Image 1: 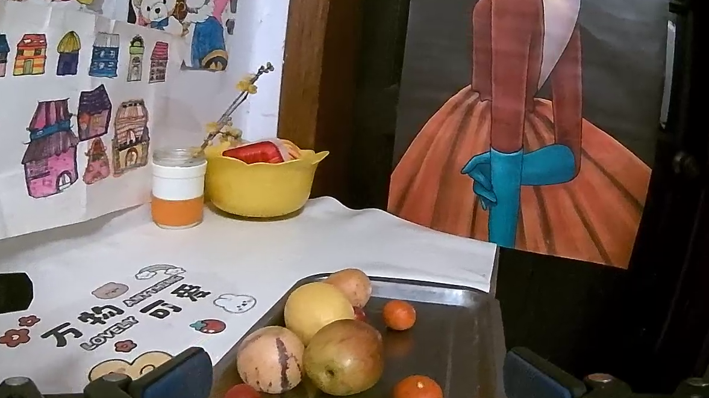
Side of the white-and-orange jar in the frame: left.
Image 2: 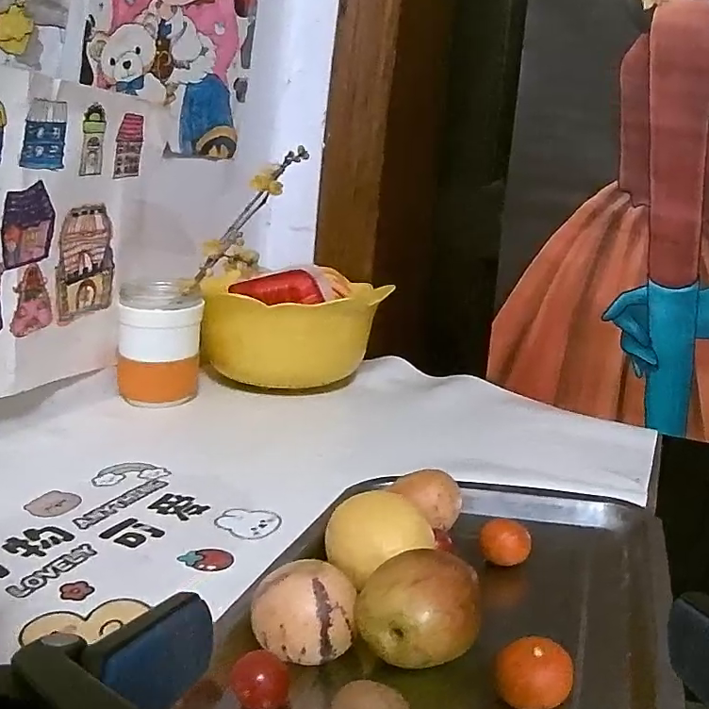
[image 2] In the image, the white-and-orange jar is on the left.
